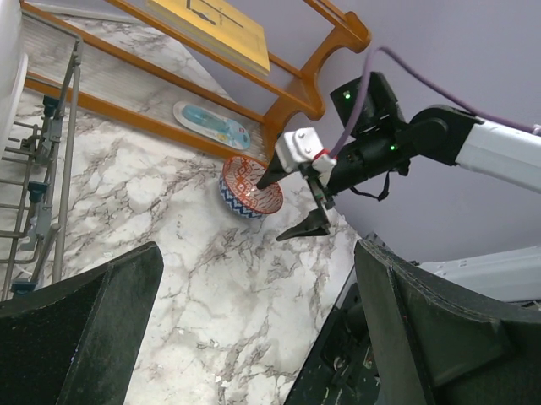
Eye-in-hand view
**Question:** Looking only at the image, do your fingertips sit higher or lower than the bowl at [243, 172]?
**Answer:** lower

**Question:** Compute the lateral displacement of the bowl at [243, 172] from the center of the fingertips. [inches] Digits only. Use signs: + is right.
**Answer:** -1.7

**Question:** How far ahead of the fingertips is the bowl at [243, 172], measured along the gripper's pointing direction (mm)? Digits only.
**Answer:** 334

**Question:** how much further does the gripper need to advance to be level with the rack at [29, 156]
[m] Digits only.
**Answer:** 0.198

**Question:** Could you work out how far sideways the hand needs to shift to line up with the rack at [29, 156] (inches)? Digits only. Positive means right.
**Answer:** -10.3

